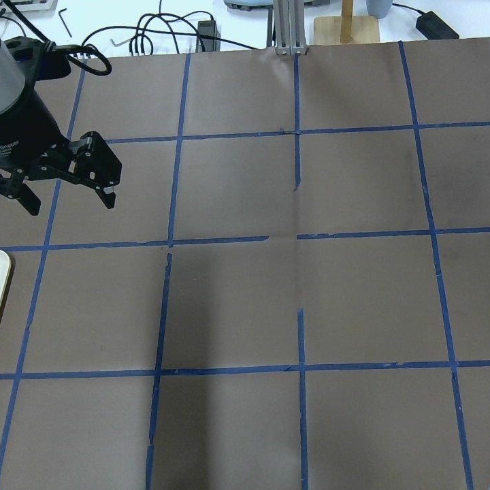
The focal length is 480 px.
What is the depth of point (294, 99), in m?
1.02
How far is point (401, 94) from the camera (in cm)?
100.3
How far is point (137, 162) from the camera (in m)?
0.98
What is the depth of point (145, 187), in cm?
95.0
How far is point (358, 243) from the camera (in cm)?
87.0
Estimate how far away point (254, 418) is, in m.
0.76
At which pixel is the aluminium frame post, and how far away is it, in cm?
(288, 15), 97.2 cm
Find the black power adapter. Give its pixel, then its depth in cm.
(433, 27), 115.7 cm
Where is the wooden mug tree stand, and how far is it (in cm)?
(347, 28), 114.2 cm
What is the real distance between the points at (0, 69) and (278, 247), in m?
0.55
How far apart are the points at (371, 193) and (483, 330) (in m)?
0.32
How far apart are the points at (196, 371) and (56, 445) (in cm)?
24.3
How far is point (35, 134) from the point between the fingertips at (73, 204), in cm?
14.1
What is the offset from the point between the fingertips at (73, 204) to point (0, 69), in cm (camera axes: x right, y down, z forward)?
2.2, -9.5, -18.1
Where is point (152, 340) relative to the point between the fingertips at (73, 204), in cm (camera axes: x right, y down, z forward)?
2.3, 21.4, 25.0
